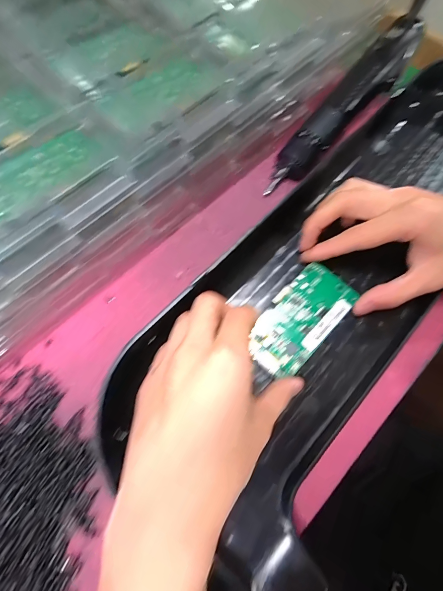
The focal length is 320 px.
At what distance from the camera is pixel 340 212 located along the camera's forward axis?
0.253 meters

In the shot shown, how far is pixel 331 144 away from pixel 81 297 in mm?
263

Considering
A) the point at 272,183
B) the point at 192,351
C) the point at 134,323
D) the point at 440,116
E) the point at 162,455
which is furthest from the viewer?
the point at 440,116

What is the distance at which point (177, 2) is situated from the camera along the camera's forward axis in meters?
0.289

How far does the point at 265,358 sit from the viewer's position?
0.235 meters

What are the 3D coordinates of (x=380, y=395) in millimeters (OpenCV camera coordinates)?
(122, 77, 245)

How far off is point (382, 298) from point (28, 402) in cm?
27.2

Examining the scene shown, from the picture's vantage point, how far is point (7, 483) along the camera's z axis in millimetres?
201

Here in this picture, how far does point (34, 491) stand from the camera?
0.667 ft

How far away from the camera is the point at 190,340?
187 mm

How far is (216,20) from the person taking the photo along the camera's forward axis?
279mm

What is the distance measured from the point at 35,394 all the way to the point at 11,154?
0.573 feet

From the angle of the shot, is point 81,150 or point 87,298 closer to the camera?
point 81,150

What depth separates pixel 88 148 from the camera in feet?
0.769

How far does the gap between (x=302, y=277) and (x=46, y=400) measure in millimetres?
216

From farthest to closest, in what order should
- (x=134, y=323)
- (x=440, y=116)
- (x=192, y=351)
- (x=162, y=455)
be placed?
(x=440, y=116) > (x=134, y=323) > (x=192, y=351) > (x=162, y=455)

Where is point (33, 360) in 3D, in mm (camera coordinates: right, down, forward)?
(-141, 49, 241)

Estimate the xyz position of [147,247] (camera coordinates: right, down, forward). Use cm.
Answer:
(-6.5, -4.2, 28.1)

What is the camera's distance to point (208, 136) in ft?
0.793

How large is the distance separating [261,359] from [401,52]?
33.0 centimetres

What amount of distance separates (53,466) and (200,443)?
12.1cm

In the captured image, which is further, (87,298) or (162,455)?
(87,298)

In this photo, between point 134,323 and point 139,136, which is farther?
point 134,323
